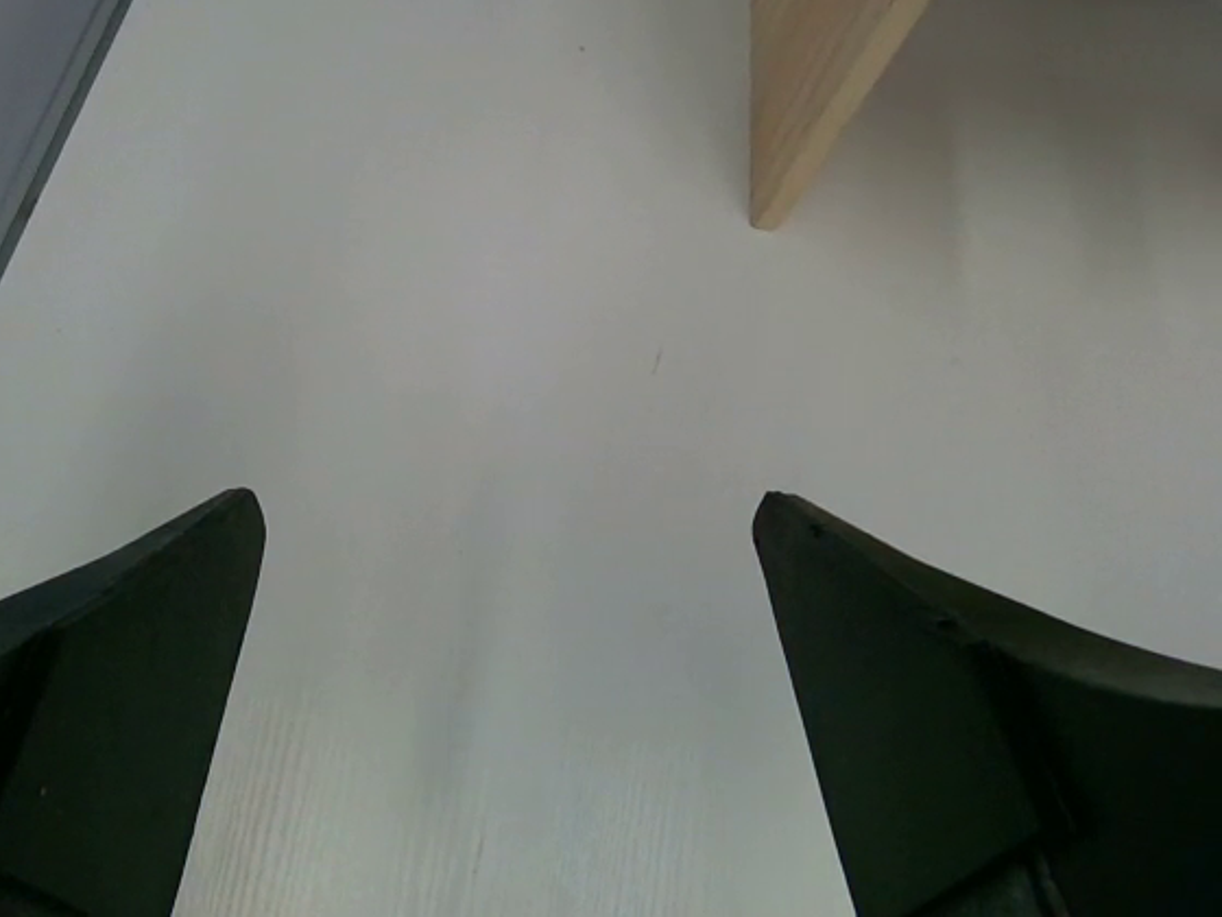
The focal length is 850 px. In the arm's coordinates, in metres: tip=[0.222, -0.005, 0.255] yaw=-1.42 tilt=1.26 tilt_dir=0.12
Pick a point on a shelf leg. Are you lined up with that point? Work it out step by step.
Shelf leg: at (841, 33)
Spot straight below the gripper: (465, 657)
Offset right in the image ≈ 0.156 m
Offset up in the image ≈ 0.262 m
Image right, in the arm's axes = (cos(yaw), sin(yaw)) = (cos(-1.42), sin(-1.42)) = (0.150, -0.989)
Image up, in the arm's axes = (-sin(yaw), cos(yaw)) = (0.989, 0.150)
Move = offset right × image right + offset up × image up = 0.156 × (0.150, -0.989) + 0.262 × (0.989, 0.150) = (0.283, -0.115) m
New position = tip + move = (0.222, -0.005) + (0.283, -0.115) = (0.505, -0.120) m
Distance to move = √(0.283² + (-0.115)²) = 0.305 m
Lined up (within 0.02 m)? 0.305 ≥ 0.02, so no
